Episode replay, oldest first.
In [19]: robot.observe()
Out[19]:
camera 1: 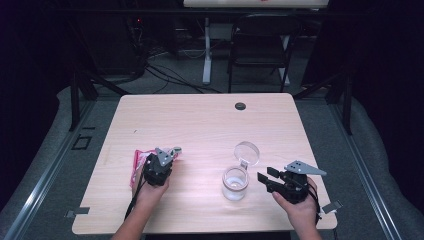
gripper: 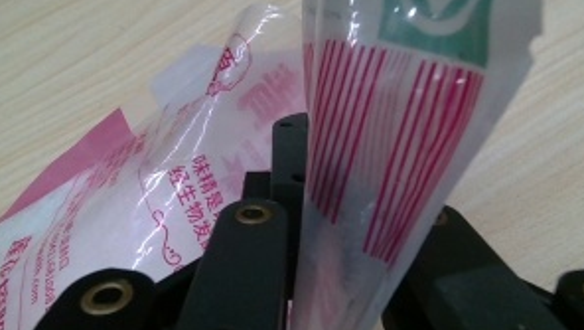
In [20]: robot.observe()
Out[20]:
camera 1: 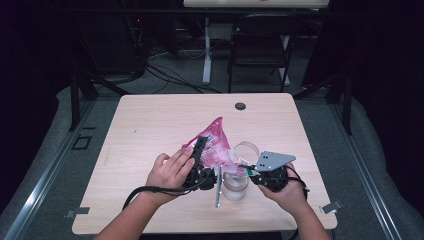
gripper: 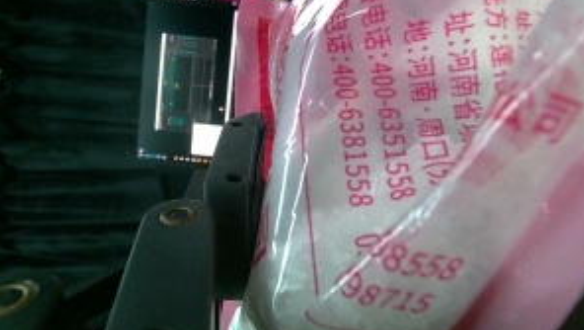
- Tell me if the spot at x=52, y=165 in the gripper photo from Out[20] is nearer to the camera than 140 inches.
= yes
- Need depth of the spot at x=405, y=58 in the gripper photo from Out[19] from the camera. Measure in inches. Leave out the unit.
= 2.2
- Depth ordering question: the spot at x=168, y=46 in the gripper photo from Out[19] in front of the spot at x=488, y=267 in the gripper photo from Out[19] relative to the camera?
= no
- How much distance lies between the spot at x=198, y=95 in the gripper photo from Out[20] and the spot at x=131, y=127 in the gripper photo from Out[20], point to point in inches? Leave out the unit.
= 17.2
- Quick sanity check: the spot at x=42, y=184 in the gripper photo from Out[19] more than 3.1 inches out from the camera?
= yes
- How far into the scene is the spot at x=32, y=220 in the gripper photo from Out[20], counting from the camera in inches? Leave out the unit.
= 82.4
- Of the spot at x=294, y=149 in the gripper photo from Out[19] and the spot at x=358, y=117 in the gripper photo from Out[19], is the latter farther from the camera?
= no
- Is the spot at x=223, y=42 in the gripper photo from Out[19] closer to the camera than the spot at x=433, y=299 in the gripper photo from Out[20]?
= no
